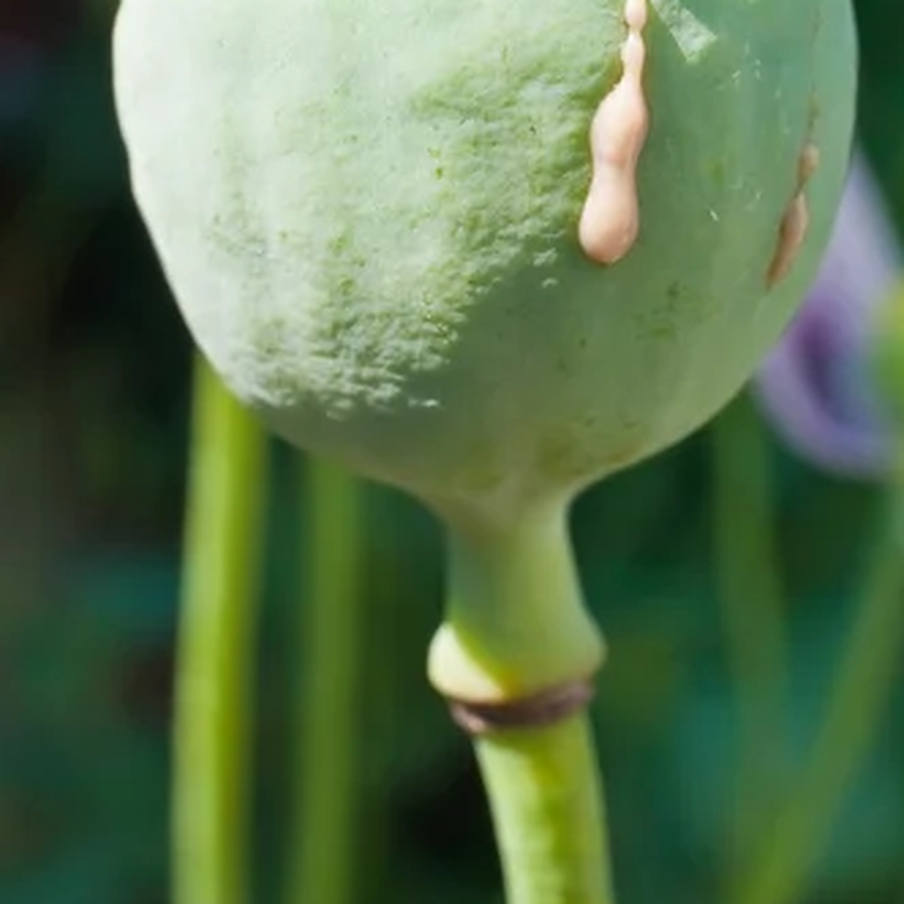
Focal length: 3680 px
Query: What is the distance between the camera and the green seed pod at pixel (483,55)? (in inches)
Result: about 8.1 inches
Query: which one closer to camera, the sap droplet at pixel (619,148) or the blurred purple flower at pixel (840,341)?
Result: the sap droplet
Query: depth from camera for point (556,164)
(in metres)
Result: about 0.206 metres
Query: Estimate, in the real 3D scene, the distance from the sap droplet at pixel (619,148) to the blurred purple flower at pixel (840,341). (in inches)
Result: about 10.2 inches
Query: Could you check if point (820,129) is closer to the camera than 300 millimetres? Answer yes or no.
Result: yes
